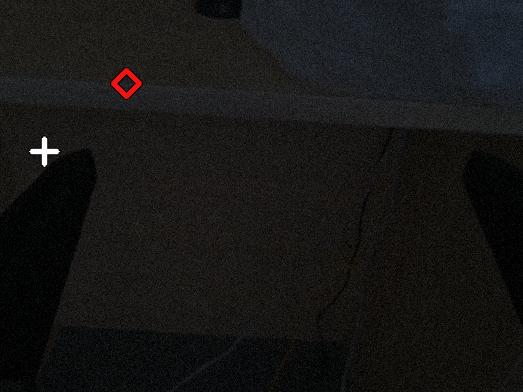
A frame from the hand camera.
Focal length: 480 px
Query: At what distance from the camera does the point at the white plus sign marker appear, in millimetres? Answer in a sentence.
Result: In camera coordinates, the point at the white plus sign marker has a depth of 818 millimeters.
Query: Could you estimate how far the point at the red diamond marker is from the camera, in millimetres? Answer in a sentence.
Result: From the lens, the point at the red diamond marker is about 298 millimeters away.
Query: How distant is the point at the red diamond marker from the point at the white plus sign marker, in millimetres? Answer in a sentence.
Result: The distance separating the point at the white plus sign marker and the point at the red diamond marker is roughly 598 millimeters.
